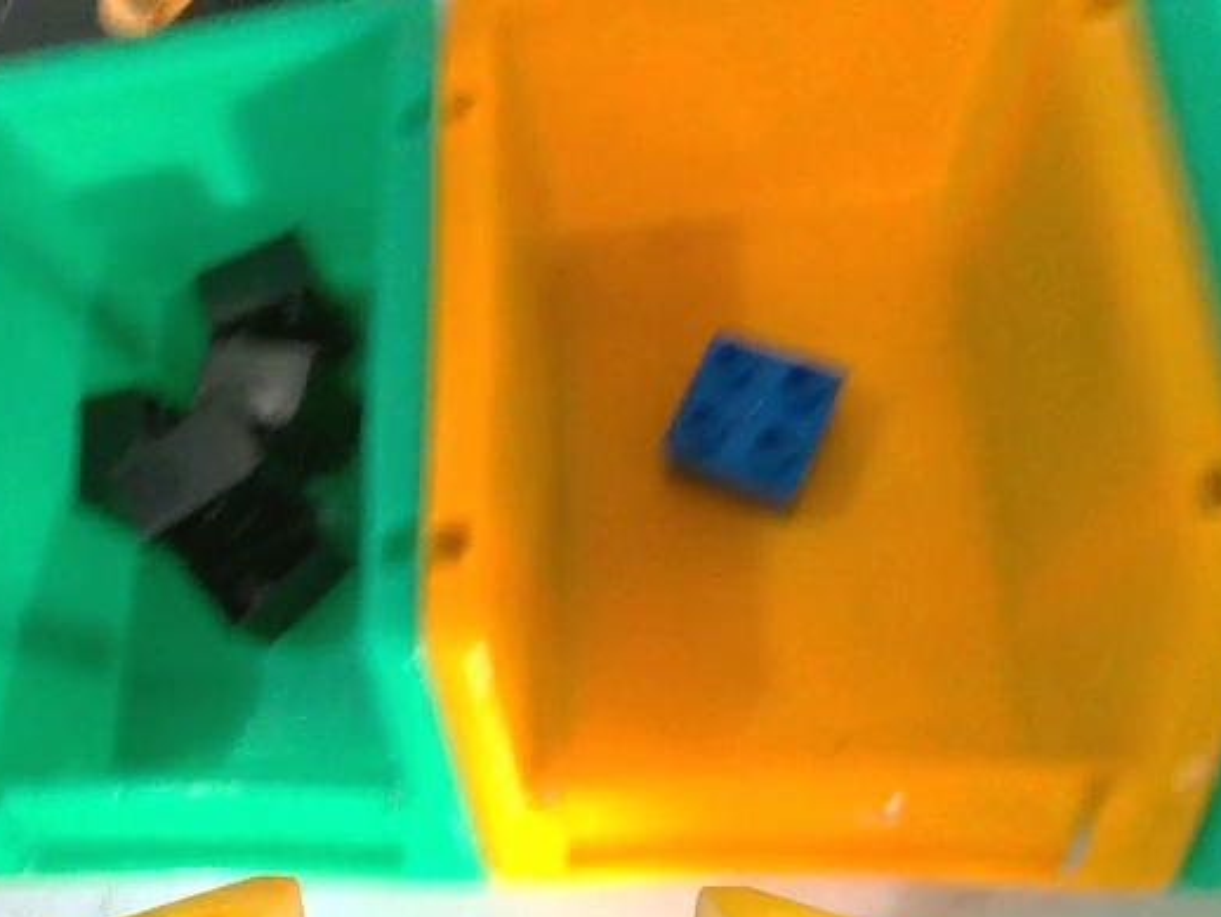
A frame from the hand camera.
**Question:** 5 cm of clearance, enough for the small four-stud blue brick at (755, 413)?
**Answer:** yes

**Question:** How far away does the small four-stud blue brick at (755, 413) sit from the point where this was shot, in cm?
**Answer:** 20.7 cm

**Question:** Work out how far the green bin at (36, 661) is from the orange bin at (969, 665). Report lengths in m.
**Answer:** 0.211 m

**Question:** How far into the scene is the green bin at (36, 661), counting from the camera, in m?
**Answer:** 0.217 m

